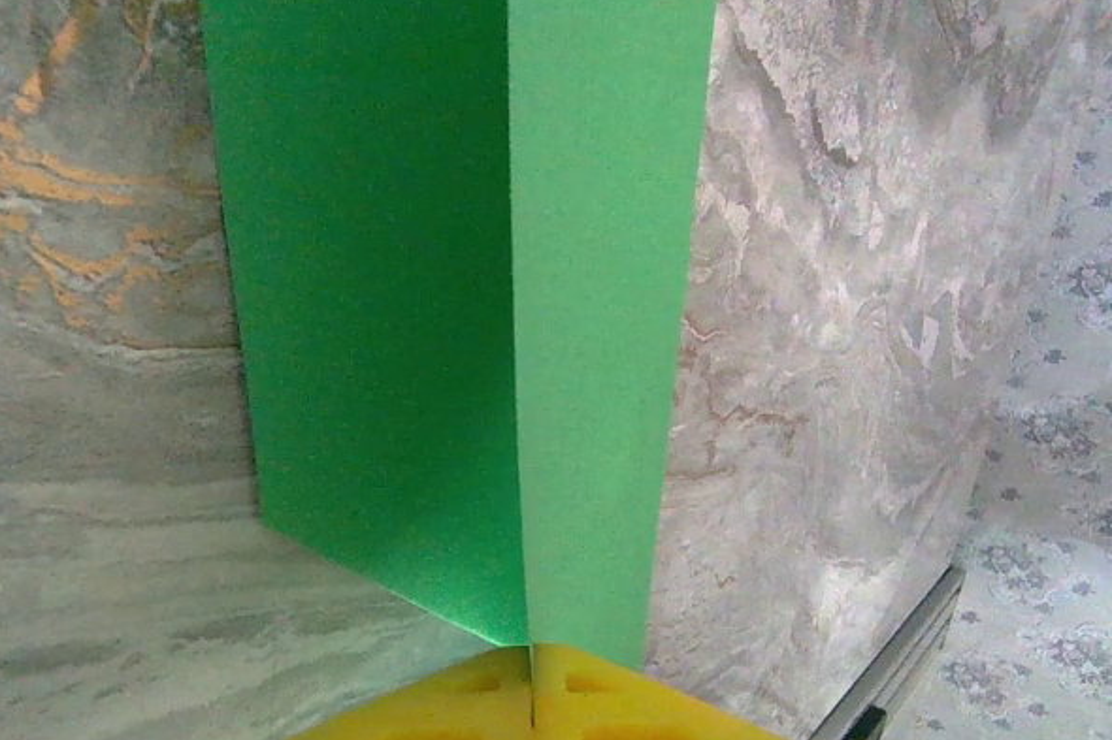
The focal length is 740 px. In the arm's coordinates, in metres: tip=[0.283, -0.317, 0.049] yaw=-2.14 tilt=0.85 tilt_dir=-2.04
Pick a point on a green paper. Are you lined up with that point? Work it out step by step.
Green paper: pixel (460, 277)
Going straight down, the gripper lands at: (367, 587)
Offset right in the image ~ -0.010 m, after correcting for the viewing angle (in raw pixels, the point is right of the landing spot)
Offset up in the image ~ 0.054 m
Image right, in the arm's axes = (cos(yaw), sin(yaw)) = (cos(-2.14), sin(-2.14)) = (-0.539, -0.842)
Image up, in the arm's axes = (-sin(yaw), cos(yaw)) = (0.842, -0.539)
Move = offset right * image right + offset up * image up = -0.010 * (-0.539, -0.842) + 0.054 * (0.842, -0.539) = (0.051, -0.021) m
New position = tip + move = (0.283, -0.317) + (0.051, -0.021) = (0.334, -0.338) m
Length of the move = sqrt(0.051**2 + (-0.021)**2) = 0.055 m
Lined up (within 0.02 m)? 0.055 >= 0.02, so no
